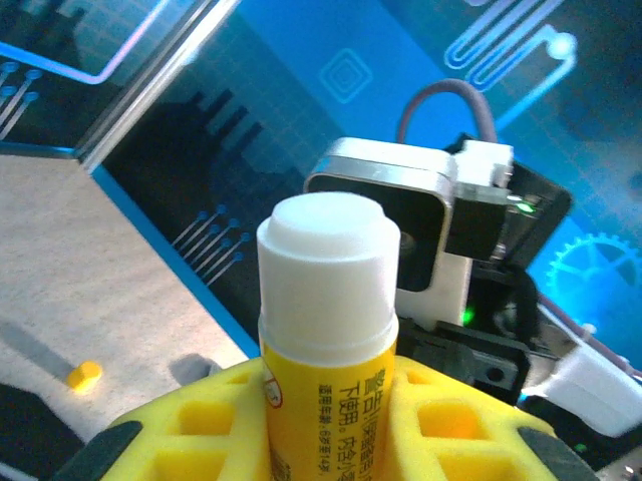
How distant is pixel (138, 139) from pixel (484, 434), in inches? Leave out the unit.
34.1
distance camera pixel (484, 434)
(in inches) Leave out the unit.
2.5
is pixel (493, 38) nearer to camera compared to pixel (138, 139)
yes
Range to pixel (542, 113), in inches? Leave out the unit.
25.2
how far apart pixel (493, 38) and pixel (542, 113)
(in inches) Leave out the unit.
5.8
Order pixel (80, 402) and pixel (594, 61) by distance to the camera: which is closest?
pixel (80, 402)
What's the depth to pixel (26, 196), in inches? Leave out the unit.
22.7
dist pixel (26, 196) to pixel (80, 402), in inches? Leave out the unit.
13.1
